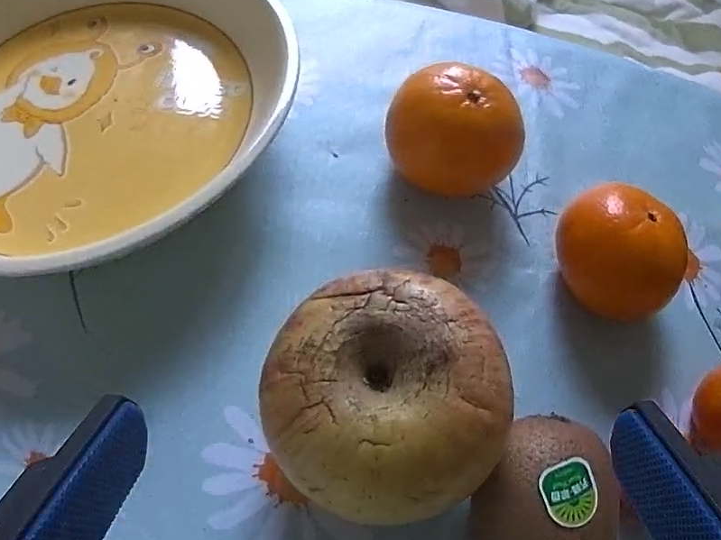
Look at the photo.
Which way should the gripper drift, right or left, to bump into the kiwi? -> Right
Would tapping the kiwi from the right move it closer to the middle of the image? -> Yes
